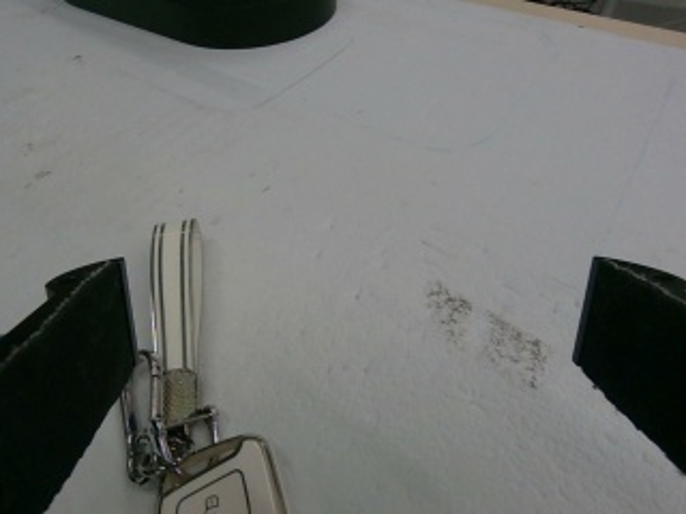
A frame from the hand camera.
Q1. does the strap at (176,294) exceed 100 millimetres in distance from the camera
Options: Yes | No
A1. Yes

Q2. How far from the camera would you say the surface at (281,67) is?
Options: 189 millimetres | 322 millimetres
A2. 322 millimetres

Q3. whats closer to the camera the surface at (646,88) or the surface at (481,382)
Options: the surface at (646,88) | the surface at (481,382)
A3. the surface at (481,382)

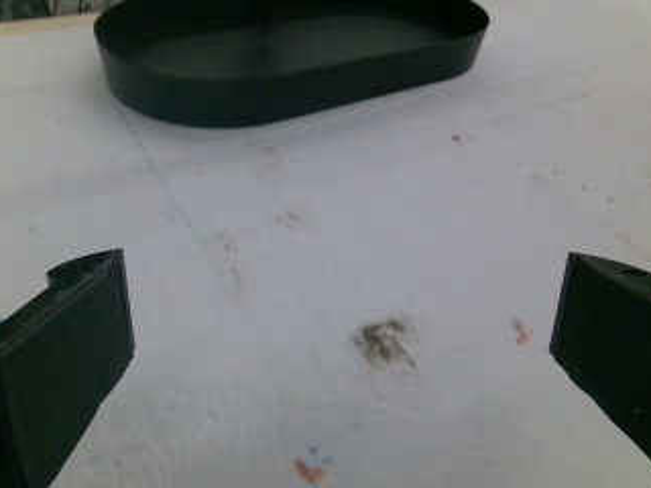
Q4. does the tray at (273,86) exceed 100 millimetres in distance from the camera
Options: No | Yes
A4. Yes

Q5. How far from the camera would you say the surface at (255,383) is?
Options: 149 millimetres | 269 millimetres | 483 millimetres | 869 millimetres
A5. 149 millimetres

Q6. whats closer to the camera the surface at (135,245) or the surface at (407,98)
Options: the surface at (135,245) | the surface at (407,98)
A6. the surface at (135,245)

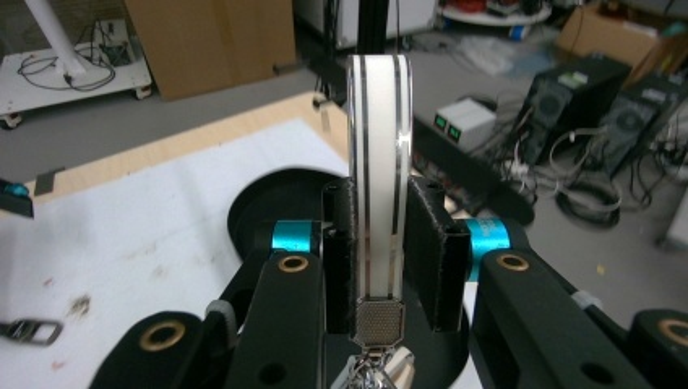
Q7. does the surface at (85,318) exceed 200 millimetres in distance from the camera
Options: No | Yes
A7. Yes

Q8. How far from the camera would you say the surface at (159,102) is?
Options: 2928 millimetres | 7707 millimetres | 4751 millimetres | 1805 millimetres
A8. 1805 millimetres

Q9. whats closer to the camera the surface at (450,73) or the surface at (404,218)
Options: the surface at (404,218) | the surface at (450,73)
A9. the surface at (404,218)

